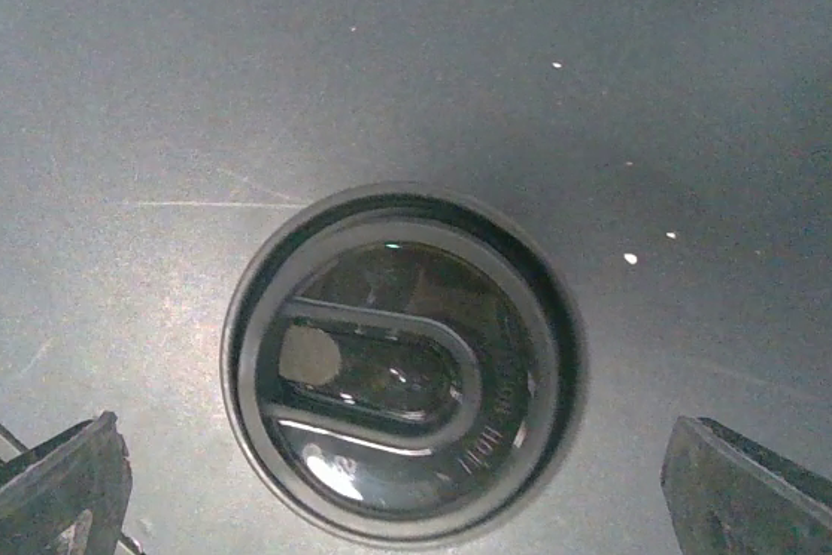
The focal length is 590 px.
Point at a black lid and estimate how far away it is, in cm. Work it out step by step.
Position in the image: (403, 357)
Opposite edges: (290, 223), (510, 507)
Size in pixels = √((510 − 290)² + (507 − 223)²) = 359 px
Actual size ≈ 8.3 cm
Distance = focal length × actual size ÷ size in pixels = 590 × 8.3 ÷ 359 = 13.6 cm
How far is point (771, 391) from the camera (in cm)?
21.9
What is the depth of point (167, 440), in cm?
24.7
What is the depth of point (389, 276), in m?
0.129
